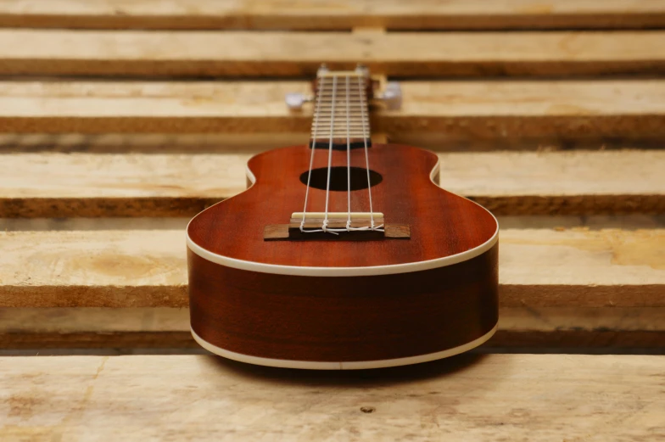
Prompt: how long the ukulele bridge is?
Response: That's around 0.080 m.

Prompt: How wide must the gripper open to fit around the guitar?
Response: 0.170 m, roughly.

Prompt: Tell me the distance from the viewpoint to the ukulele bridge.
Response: It's roughly 0.613 m from the lens.

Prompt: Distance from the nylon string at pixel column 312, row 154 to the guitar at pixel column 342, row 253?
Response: 0.163 m

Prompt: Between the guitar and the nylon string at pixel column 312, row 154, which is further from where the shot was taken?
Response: The nylon string is farther.

